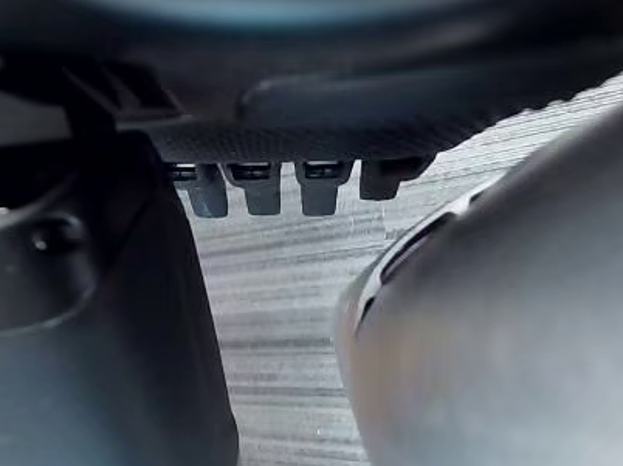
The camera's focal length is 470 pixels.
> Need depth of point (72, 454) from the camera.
2.0 inches
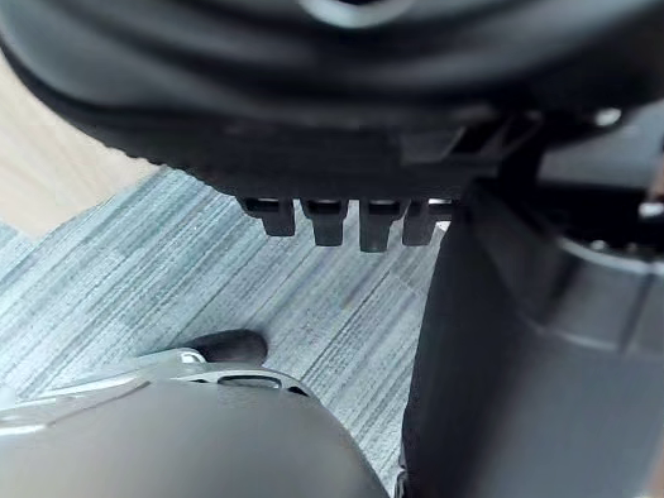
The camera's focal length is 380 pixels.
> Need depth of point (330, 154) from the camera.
2.2 inches
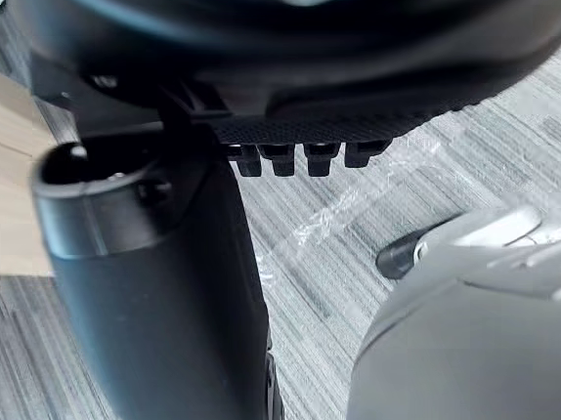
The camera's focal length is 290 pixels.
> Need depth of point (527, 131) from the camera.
20.6 inches
